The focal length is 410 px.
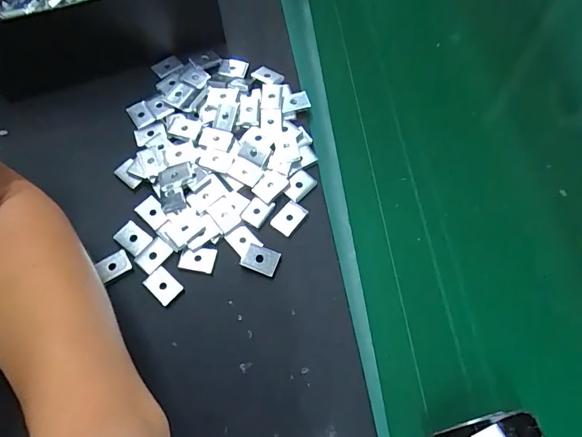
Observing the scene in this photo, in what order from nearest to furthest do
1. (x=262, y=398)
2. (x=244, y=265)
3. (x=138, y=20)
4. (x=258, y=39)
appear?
(x=262, y=398) < (x=244, y=265) < (x=138, y=20) < (x=258, y=39)

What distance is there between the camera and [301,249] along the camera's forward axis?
33.5 centimetres

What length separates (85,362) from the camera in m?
0.188

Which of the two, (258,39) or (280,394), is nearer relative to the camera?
(280,394)

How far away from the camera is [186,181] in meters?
0.344

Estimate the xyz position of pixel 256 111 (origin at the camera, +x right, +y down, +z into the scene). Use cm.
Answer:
(-3.2, -9.8, 37.5)

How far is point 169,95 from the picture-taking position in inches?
15.59

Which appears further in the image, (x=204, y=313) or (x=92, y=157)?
(x=92, y=157)

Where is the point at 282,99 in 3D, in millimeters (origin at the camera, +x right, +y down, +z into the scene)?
(-8, -114, 388)

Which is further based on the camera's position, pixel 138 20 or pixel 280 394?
pixel 138 20

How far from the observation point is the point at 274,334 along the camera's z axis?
0.992ft

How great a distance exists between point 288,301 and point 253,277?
0.034 meters

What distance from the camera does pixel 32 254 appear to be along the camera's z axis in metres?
0.236

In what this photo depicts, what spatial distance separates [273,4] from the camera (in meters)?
0.528

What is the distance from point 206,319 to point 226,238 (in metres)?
0.067

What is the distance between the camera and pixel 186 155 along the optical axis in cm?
35.6

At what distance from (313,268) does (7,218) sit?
0.213 meters

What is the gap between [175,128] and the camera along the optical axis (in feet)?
1.202

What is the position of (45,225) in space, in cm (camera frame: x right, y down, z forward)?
(-15.7, 0.4, 25.8)

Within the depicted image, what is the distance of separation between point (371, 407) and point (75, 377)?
7.53 inches

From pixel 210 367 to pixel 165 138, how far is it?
20.6cm

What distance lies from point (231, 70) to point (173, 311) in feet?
0.816

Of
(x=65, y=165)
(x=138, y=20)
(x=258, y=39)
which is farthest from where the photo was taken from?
(x=258, y=39)
